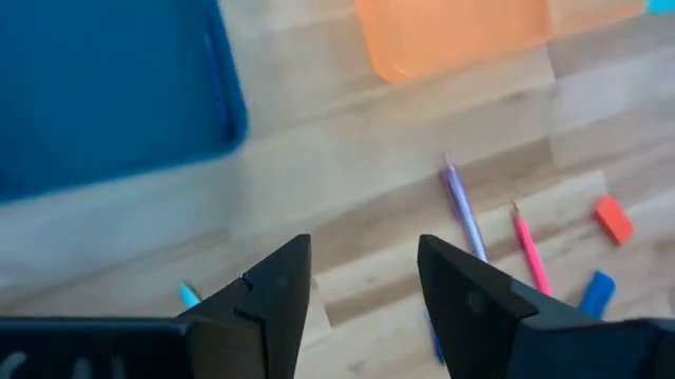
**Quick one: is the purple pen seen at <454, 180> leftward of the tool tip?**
No.

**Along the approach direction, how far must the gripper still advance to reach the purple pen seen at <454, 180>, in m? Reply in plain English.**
The purple pen seen at <454, 180> is 0.168 m ahead.

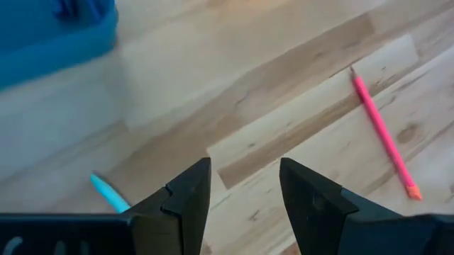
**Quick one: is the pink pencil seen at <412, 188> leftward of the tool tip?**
No.

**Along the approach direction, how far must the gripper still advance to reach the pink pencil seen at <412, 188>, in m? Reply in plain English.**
The pink pencil seen at <412, 188> is 0.141 m ahead.

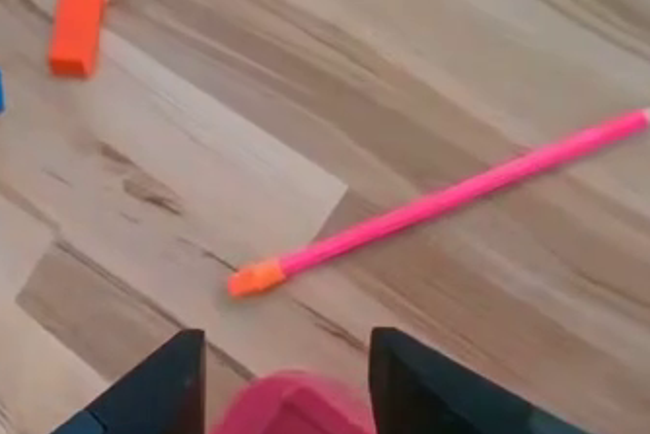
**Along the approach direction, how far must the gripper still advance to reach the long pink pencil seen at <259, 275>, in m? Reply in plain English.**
The long pink pencil seen at <259, 275> is 0.147 m ahead.

